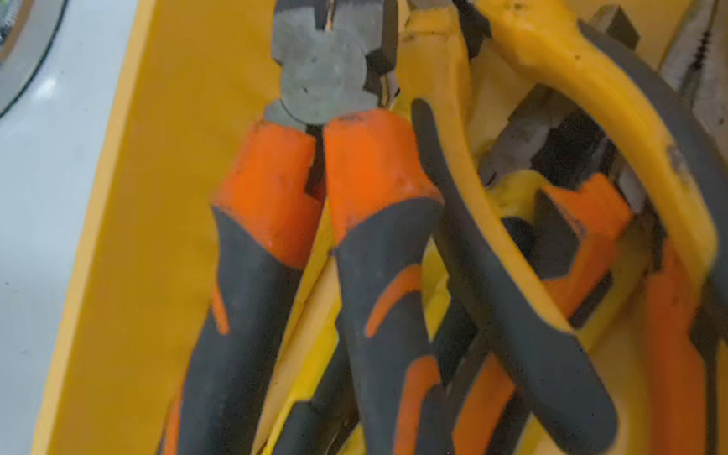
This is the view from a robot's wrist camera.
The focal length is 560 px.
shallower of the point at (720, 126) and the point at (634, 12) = the point at (720, 126)
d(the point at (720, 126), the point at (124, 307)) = 15.7 cm
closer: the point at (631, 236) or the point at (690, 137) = the point at (690, 137)
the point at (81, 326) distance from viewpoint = 14.4 cm
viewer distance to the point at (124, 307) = 15.3 cm
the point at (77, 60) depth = 26.1 cm
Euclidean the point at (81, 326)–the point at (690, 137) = 14.4 cm
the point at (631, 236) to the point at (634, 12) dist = 7.3 cm
